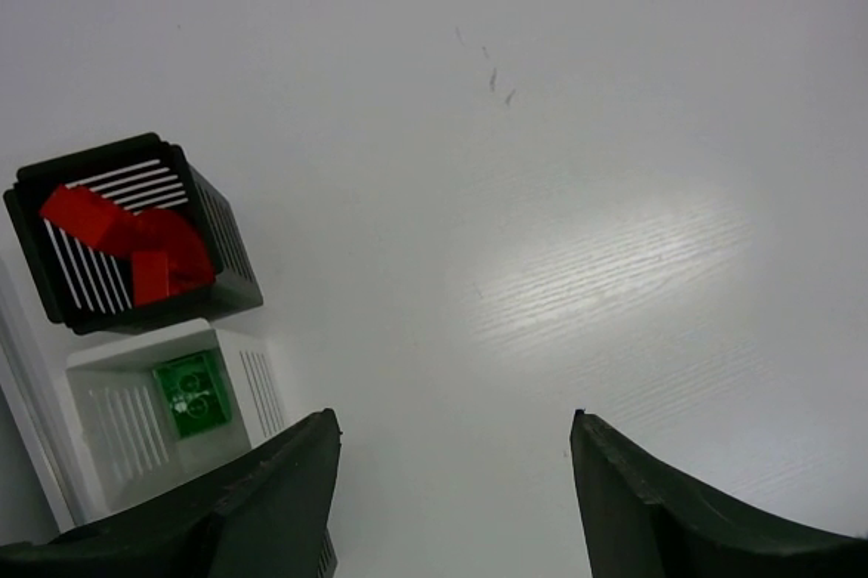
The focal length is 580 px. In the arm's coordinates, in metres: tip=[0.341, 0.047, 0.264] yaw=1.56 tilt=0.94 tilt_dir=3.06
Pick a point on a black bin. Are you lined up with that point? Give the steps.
Black bin: at (142, 173)
Spot straight below the gripper: (433, 406)
Offset right in the image ≈ -0.155 m
Offset up in the image ≈ 0.125 m
Image right, in the arm's axes = (cos(yaw), sin(yaw)) = (cos(1.56), sin(1.56)) = (0.011, 1.000)
Image up, in the arm's axes = (-sin(yaw), cos(yaw)) = (-1.000, 0.011)
Move = offset right × image right + offset up × image up = -0.155 × (0.011, 1.000) + 0.125 × (-1.000, 0.011) = (-0.127, -0.154) m
New position = tip + move = (0.341, 0.047) + (-0.127, -0.154) = (0.214, -0.107) m
Distance to move = √((-0.127)² + (-0.154)²) = 0.200 m
Lined up (within 0.02 m)? 0.200 ≥ 0.02, so no
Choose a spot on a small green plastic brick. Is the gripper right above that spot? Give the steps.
Small green plastic brick: at (192, 388)
Spot straight below the gripper: (433, 406)
Offset right in the image ≈ -0.152 m
Offset up in the image ≈ 0.013 m
Image right, in the arm's axes = (cos(yaw), sin(yaw)) = (cos(1.56), sin(1.56)) = (0.011, 1.000)
Image up, in the arm's axes = (-sin(yaw), cos(yaw)) = (-1.000, 0.011)
Move = offset right × image right + offset up × image up = -0.152 × (0.011, 1.000) + 0.013 × (-1.000, 0.011) = (-0.015, -0.152) m
New position = tip + move = (0.341, 0.047) + (-0.015, -0.152) = (0.326, -0.105) m
Distance to move = √((-0.015)² + (-0.152)²) = 0.153 m
Lined up (within 0.02 m)? 0.153 ≥ 0.02, so no
